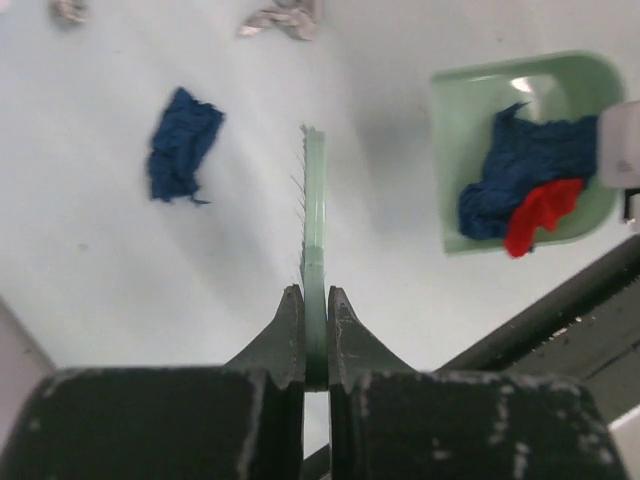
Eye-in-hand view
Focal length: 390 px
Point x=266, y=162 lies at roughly 40.0 cm from the camera.
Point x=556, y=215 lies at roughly 29.4 cm from the camera.
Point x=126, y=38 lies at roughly 38.8 cm from the camera.
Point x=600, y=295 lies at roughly 41.7 cm from the camera.
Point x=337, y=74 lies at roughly 39.3 cm from the camera.
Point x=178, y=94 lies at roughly 38.5 cm from the camera.
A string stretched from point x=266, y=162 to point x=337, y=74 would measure 11.4 cm.
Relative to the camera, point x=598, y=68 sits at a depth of 27.7 cm.
